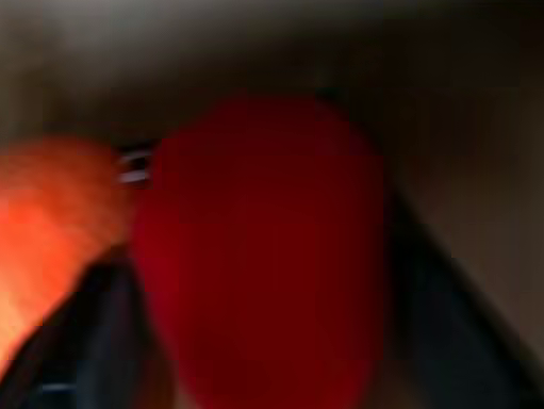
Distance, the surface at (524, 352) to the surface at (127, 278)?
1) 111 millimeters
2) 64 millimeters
2
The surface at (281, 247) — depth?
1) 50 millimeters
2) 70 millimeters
2
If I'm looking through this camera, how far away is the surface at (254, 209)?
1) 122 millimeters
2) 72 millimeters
2
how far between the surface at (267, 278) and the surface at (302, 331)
10 millimeters
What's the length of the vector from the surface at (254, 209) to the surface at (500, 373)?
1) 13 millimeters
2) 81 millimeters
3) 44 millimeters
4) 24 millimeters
3
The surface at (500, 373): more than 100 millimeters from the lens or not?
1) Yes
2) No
2
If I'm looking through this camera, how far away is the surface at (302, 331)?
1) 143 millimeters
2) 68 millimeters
2
